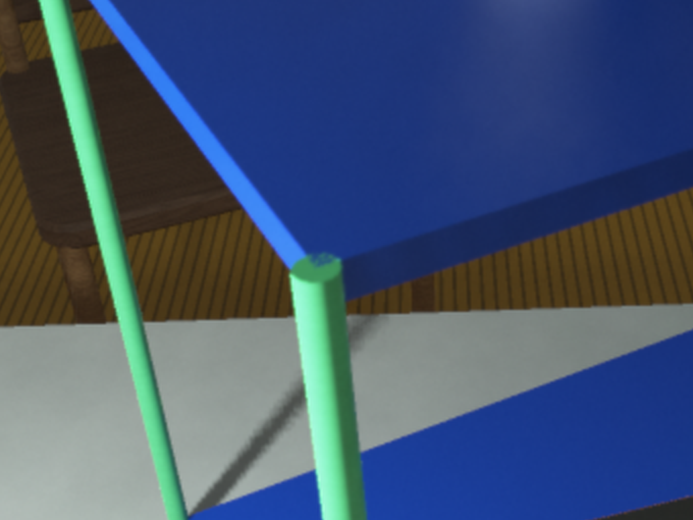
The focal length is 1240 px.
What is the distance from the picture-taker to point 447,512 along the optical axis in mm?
618

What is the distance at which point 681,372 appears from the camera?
2.269ft

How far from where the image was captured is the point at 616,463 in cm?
63.6

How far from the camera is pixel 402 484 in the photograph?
0.637 m

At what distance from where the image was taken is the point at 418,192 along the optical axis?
0.271m

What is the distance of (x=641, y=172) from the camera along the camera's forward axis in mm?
274
